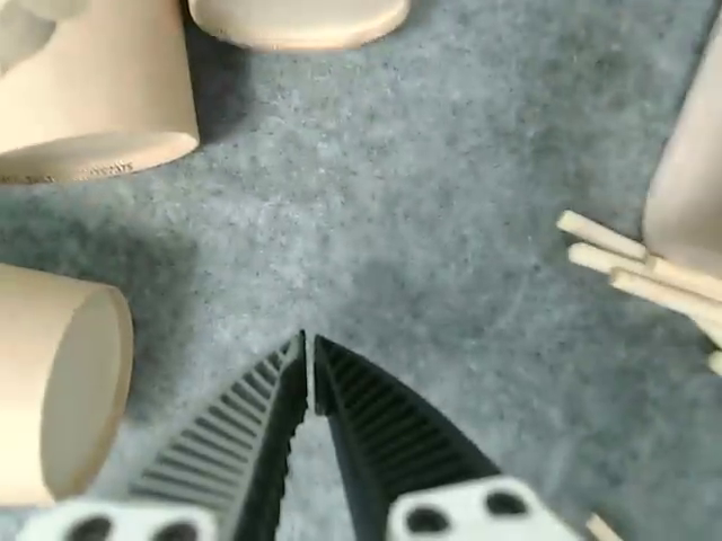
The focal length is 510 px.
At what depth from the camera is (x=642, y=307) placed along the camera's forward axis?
0.142 m

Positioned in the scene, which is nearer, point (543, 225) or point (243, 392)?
point (243, 392)

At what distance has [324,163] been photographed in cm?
14.7

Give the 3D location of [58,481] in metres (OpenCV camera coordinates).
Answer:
(-0.067, 0.049, 0.118)

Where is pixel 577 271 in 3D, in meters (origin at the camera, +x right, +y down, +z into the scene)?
(0.063, 0.001, 0.143)

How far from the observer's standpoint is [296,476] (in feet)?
0.498

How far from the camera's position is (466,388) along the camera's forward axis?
0.148 meters

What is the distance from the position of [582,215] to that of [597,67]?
41mm

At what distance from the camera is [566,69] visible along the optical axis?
0.464 feet

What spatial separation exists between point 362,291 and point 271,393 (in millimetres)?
51

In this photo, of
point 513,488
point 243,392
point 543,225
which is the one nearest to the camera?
point 513,488

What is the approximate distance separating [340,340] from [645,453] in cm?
9.2

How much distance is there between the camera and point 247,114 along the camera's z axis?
0.148 metres

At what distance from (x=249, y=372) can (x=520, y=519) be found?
2.43 inches

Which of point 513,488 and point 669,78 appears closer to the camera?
point 513,488

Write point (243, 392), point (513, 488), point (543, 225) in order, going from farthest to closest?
1. point (543, 225)
2. point (243, 392)
3. point (513, 488)

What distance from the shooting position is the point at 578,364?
0.145 metres

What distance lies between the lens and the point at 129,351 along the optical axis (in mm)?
152

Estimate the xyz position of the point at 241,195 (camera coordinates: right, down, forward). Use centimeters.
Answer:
(-3.2, -2.1, 15.0)

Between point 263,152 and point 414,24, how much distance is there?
0.055 metres

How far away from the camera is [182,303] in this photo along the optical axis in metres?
0.154

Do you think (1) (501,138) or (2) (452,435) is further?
(1) (501,138)

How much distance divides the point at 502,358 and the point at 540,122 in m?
0.067
